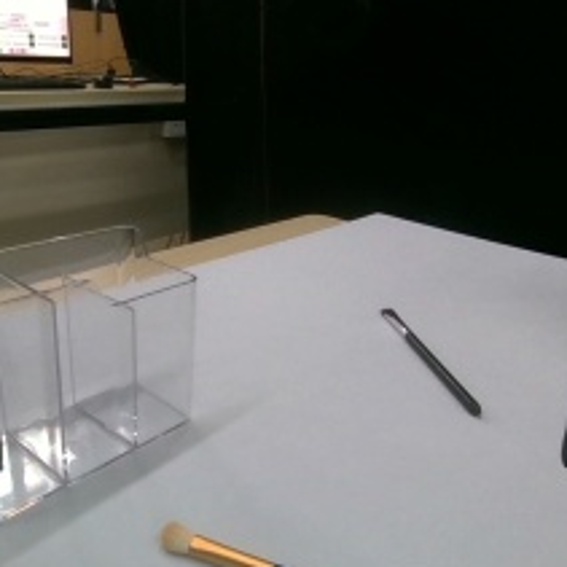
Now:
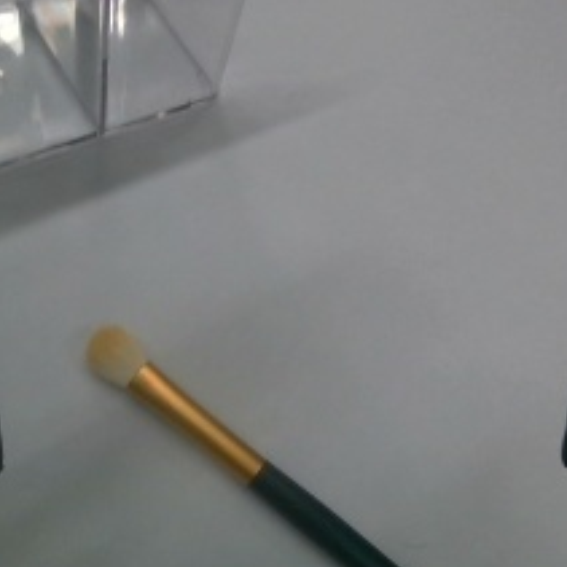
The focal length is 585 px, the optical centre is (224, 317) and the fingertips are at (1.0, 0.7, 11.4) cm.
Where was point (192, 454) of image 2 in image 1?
out of view
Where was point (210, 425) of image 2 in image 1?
[237, 554]
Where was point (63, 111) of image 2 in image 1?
[113, 445]
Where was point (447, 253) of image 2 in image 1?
[343, 456]
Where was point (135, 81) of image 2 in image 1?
[145, 424]
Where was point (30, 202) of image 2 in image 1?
[106, 489]
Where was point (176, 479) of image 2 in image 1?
out of view
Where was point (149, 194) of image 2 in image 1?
[169, 470]
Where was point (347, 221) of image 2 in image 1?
[282, 455]
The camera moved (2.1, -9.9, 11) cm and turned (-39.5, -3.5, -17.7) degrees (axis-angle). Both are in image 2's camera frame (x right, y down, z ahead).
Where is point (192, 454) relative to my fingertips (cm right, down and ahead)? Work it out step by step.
Same point in image 1: out of view, so can't triangulate
Estimated depth ≈ 13.7 cm
Right of the camera = (x − centre x) × depth ÷ focal length = (192 − 224) × 13.7 ÷ 585 = -0.7 cm
Down from the camera = (y − centre y) × depth ÷ focal length = (454 − 317) × 13.7 ÷ 585 = 3.2 cm
Offset = (right, down, depth) − fingertips = (-0.7, 3.2, 13.7) − (1.0, 0.7, 11.4) = (-1.7, 2.5, 2.3) cm
Would the fingertips close on that exact spot? no
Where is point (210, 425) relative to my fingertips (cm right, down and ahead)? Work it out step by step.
Same point in image 1: (237, 554)
Lens distortion: small
Without the rotation = (237, 554) rotated by (39.5, 3.5, 17.7) degrees = (265, 138)
Shift in y = 138 − 425 = -287 px
Pixels from centre = 138 − 317 = -179 px
Depth = (focal length × move down − pixels from centre × move ahead) ÷ shift = (585 × (-9.9) − (-179) × 11) ÷ (-287) = (-5791.5 − (-1969)) ÷ (-287) = -3822.5 ÷ (-287) = 13.3 cm
Right of the camera = (x − centre x) × depth ÷ focal length = (210 − 224) × 13.3 ÷ 585 = -0.3 cm
Down from the camera = (y − centre y) × depth ÷ focal length = (425 − 317) × 13.3 ÷ 585 = 2.5 cm
Offset = (right, down, depth) − fingertips = (-0.3, 2.5, 13.3) − (1.0, 0.7, 11.4) = (-1.3, 1.8, 1.9) cm
Would the fingertips close on that exact spot? no
